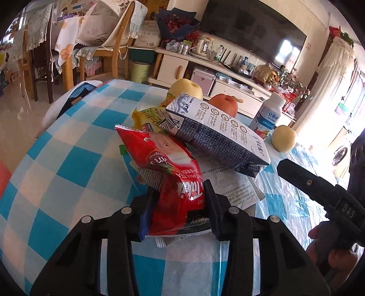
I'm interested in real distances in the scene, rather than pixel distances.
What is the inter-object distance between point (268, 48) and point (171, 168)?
1798 mm

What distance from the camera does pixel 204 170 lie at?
15.0 centimetres

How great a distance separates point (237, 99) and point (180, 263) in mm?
1449

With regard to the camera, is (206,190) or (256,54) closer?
(206,190)

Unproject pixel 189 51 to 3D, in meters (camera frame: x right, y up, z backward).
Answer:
(0.094, 0.953, -1.117)

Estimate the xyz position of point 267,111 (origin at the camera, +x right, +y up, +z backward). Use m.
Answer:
(0.200, 0.085, -0.270)

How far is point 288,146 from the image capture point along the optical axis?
30.6cm

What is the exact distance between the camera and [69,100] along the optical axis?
23.3 cm

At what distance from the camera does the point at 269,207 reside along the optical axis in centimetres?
19.4

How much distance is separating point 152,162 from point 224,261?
0.488 ft

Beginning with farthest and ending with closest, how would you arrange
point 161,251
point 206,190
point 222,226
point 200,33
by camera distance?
point 200,33, point 161,251, point 206,190, point 222,226

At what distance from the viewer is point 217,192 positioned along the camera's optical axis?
13.9 centimetres

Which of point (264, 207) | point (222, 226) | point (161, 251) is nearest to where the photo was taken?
point (222, 226)

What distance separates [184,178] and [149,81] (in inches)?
56.99

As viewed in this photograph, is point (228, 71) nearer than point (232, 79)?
Yes

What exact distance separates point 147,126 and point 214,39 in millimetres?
1542

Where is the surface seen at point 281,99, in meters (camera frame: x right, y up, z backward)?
(0.233, 0.113, -0.244)

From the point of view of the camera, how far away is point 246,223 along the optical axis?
2.41 inches

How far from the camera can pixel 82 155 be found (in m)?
0.167

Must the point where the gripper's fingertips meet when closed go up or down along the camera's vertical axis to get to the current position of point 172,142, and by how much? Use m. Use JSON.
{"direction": "up", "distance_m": 0.041}

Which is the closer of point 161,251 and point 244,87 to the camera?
point 161,251

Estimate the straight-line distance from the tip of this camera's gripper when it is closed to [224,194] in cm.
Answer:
5.0

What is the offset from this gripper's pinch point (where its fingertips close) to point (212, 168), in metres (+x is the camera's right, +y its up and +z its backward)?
(0.037, 0.013, -0.024)

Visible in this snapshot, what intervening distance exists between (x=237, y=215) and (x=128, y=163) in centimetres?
13.1

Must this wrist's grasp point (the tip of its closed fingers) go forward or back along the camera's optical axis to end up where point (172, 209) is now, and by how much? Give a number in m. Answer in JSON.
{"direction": "back", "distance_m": 0.044}

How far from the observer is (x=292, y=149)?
0.381m

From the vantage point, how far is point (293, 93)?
1151 mm
